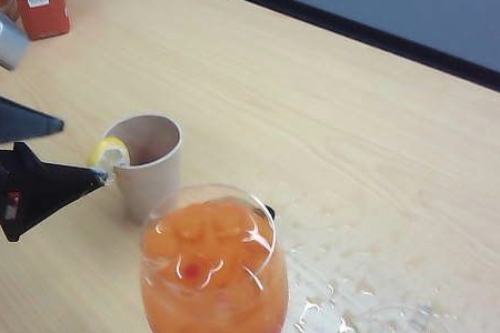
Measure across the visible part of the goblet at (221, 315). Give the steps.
Physical size ~ 6.8 cm
Opposite edges: (146, 317), (284, 314)
Apparent size = sqrt((284 - 146)**2 + (317 - 314)**2) = 138 px
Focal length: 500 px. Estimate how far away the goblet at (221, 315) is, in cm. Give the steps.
Distance from the camera = focal length * physical size / apparent size = 500 * 6.8 / 138 = 24.6 cm
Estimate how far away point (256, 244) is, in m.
0.244
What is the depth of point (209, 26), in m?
0.766
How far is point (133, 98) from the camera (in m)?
0.657
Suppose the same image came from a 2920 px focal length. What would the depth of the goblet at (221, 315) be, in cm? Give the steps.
Distance from the camera = focal length * physical size / apparent size = 2920 * 6.8 / 138 = 143.9 cm
